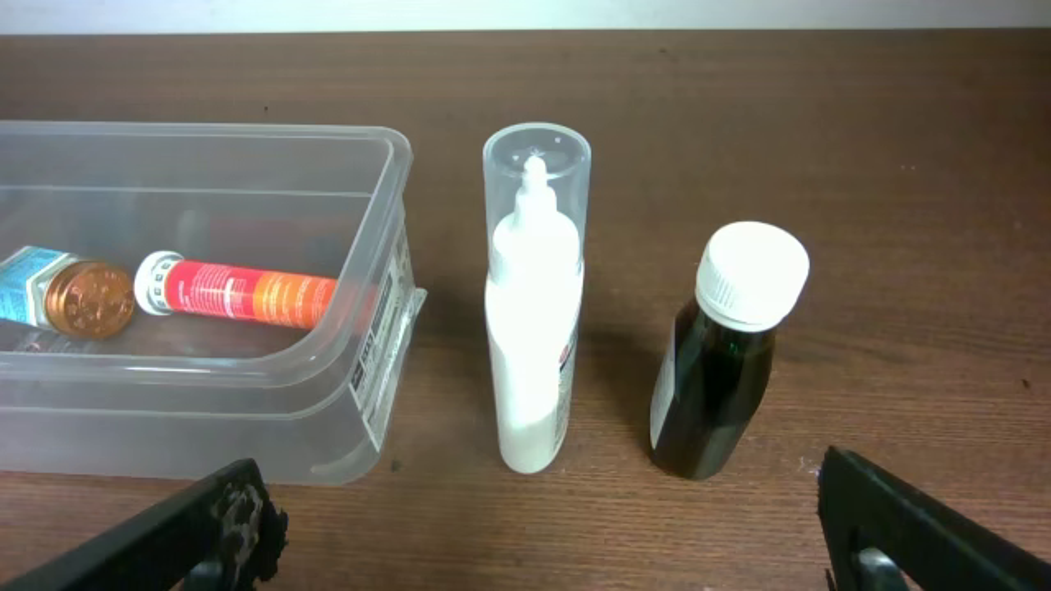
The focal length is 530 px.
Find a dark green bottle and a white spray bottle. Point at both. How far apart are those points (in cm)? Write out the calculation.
Dark green bottle: pixel (752, 270), depth ≈ 15.4 cm
White spray bottle: pixel (537, 153), depth ≈ 14.9 cm
Gap across the image ≈ 7.1 cm
Depth gap = 15.4 - 14.9 = 0.5 cm
Straight-line distance = sqrt(gap across the image^2 + depth gap^2) = sqrt(7.1^2 + 0.5^2) = 7.1 cm
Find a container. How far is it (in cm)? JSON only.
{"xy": [173, 399], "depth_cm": 17.0}
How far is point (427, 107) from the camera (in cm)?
45.2
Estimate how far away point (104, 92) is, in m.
0.487
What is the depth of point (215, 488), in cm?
7.8
